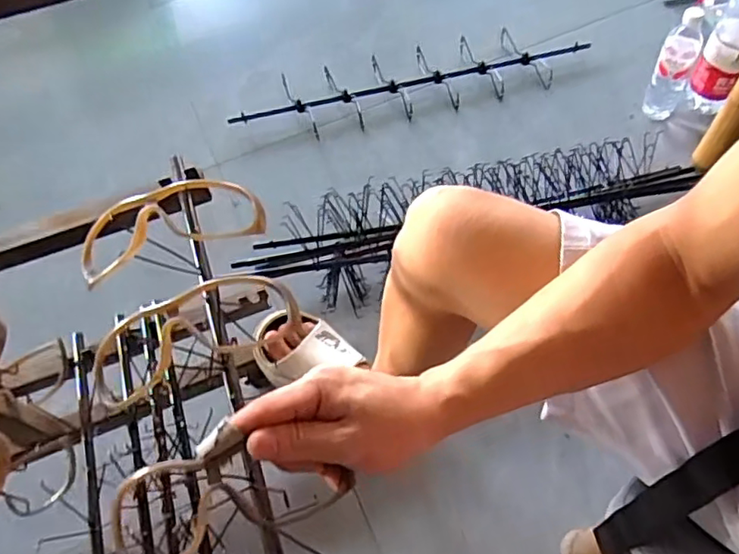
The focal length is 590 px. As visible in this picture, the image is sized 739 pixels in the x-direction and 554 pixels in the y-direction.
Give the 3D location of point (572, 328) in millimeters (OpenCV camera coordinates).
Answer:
(128, 32, 361)

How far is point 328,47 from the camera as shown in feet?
3.689

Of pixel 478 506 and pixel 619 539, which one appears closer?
pixel 619 539

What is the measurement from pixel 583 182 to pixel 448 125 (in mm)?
282

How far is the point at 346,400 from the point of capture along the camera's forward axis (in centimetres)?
33.3

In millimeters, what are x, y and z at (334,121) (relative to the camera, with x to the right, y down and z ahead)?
(-61, -278, 1056)

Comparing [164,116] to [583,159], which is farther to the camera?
[164,116]

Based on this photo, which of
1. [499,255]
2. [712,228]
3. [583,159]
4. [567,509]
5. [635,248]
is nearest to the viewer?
[712,228]

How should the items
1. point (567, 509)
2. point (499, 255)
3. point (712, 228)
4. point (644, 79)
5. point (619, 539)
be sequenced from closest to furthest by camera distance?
point (712, 228)
point (499, 255)
point (619, 539)
point (567, 509)
point (644, 79)

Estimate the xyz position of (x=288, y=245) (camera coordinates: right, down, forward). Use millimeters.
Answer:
(-115, -46, 855)

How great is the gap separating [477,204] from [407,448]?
0.203 meters

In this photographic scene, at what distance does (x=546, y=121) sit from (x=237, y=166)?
1.823 feet

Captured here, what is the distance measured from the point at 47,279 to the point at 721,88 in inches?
42.55

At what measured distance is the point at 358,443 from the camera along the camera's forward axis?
13.00 inches

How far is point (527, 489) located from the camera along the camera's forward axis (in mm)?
806

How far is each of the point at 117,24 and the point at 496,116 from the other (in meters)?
0.805

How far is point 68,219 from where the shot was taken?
1.758ft

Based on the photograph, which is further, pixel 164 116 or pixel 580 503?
pixel 164 116

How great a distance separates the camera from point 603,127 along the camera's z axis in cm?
103.9

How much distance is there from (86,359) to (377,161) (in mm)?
545

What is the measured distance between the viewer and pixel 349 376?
0.340 m

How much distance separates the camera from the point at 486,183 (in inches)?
34.87

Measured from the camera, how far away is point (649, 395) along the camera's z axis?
431 millimetres
